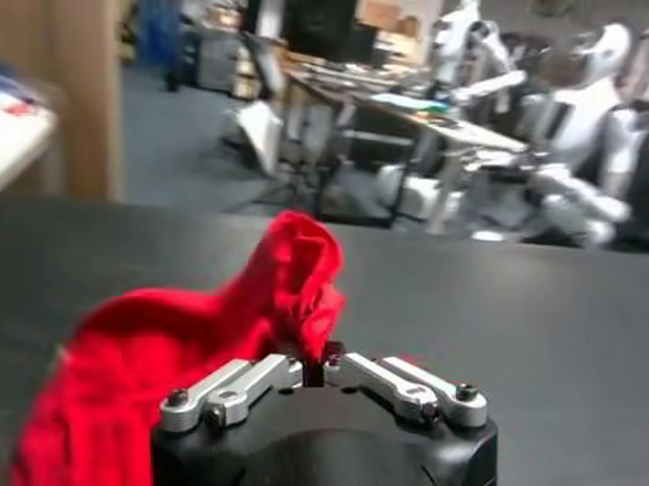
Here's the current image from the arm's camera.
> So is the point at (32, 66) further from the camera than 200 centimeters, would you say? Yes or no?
no
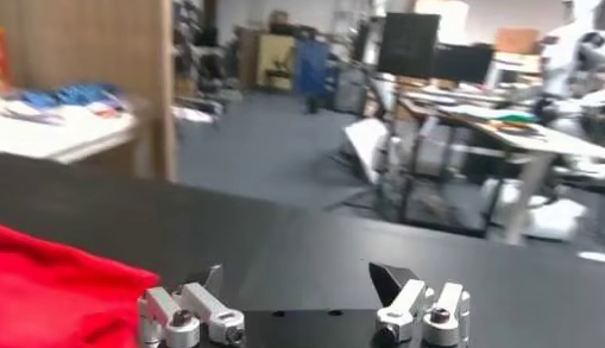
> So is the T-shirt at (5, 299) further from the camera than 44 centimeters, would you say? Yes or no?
no
